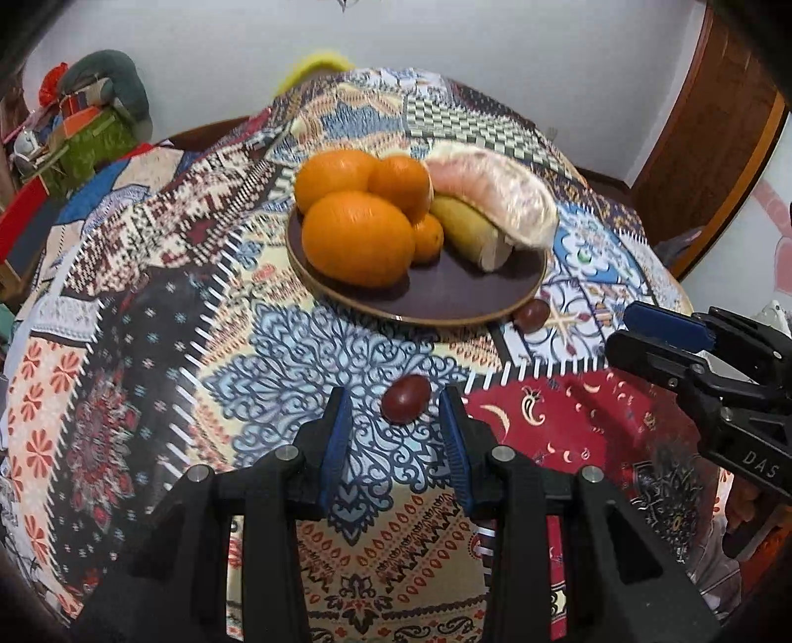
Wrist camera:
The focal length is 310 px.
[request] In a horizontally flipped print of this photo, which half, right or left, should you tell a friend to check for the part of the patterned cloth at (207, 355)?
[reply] Right.
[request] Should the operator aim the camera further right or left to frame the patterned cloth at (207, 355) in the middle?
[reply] Left.
